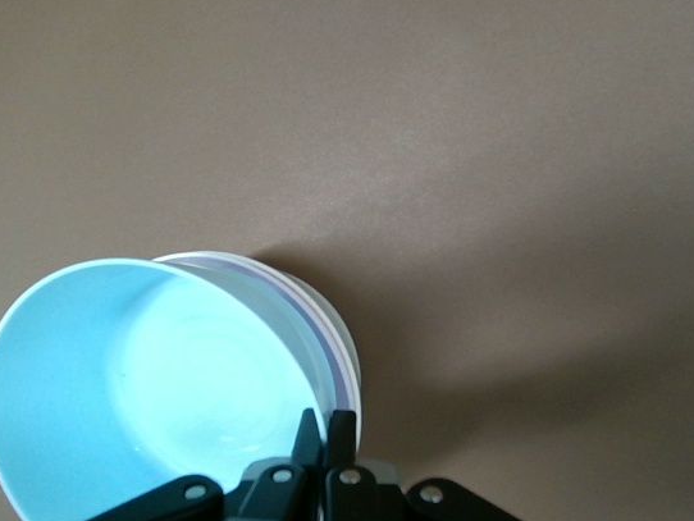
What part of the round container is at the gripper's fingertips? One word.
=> Rim
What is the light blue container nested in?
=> Other pale, round containers
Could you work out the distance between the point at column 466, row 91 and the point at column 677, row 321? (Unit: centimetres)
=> 12.6 centimeters
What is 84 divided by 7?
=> 84 divided by 7 is 12.
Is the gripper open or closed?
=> The gripper is closed or nearly closed.
